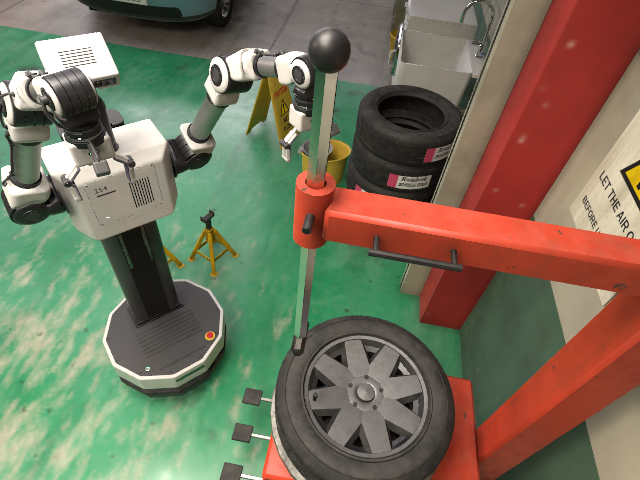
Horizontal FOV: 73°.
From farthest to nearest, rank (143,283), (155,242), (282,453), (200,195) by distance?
(200,195) > (143,283) > (155,242) > (282,453)

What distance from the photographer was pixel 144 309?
202.4cm

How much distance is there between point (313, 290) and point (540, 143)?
1.498 meters

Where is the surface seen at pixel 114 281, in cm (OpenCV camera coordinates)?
(-121.2, 24.5, 253.8)

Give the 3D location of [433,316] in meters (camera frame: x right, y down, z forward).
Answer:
(0.649, 0.437, 2.460)

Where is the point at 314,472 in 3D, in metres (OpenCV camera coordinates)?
(-0.015, 0.645, 1.193)

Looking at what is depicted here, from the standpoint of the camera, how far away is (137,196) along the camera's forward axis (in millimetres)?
1345

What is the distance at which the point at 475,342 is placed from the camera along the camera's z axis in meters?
2.221

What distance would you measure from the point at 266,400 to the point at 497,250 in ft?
4.905

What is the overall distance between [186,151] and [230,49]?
146.85 inches

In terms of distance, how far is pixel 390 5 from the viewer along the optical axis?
588.9cm

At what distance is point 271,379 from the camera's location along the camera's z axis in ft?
7.289

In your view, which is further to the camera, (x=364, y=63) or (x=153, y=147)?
(x=364, y=63)

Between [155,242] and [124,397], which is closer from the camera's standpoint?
[155,242]

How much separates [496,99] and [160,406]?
2.031 m

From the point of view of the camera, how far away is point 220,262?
2.699m

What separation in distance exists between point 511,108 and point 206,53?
377.5cm

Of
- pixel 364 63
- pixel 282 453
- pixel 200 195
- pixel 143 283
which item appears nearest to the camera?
pixel 282 453

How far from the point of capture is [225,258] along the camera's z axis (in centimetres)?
272.3

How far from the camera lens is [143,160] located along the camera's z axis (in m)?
1.287

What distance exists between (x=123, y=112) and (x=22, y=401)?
2493 mm

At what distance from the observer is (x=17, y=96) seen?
85.6 centimetres

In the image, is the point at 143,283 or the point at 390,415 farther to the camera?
the point at 143,283
